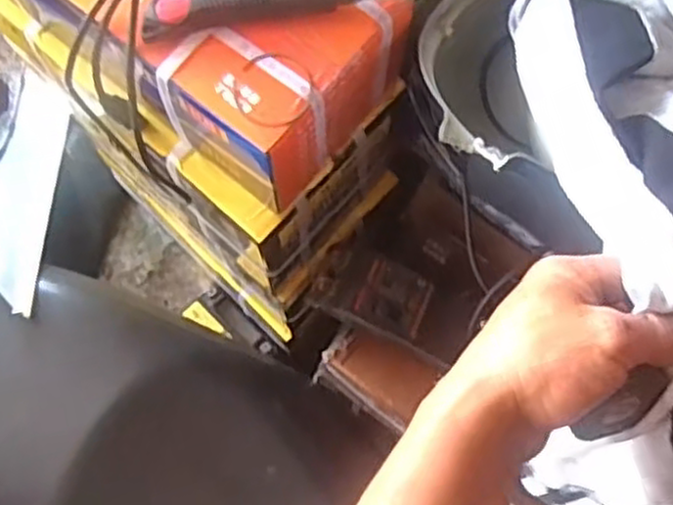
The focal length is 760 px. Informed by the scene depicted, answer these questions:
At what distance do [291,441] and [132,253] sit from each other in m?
0.491

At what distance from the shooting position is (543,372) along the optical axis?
33.4 centimetres

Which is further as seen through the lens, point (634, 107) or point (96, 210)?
point (96, 210)

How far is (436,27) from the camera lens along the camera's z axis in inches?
22.56

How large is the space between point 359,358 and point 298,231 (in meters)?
0.185

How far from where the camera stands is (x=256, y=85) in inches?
20.00

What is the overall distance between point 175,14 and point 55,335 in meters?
0.479

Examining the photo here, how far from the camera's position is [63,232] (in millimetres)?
1162

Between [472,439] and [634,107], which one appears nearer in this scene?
[472,439]

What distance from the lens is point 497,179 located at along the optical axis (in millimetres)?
507

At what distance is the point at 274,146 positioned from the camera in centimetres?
50.7

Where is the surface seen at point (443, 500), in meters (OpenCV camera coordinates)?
(0.042, 0.098, 0.311)

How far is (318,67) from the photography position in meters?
0.515

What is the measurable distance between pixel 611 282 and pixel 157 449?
599mm

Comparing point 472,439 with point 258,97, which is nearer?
point 472,439

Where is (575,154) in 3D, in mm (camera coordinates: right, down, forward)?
(141, -59, 450)

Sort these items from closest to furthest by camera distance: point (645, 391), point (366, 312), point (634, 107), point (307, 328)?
1. point (645, 391)
2. point (634, 107)
3. point (366, 312)
4. point (307, 328)

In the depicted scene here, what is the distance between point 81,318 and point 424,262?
0.390m

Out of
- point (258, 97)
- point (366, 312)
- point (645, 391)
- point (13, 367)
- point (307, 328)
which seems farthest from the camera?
point (307, 328)

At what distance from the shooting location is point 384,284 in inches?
29.26

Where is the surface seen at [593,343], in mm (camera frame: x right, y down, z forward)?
(110, 38, 334)

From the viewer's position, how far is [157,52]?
51.9 cm
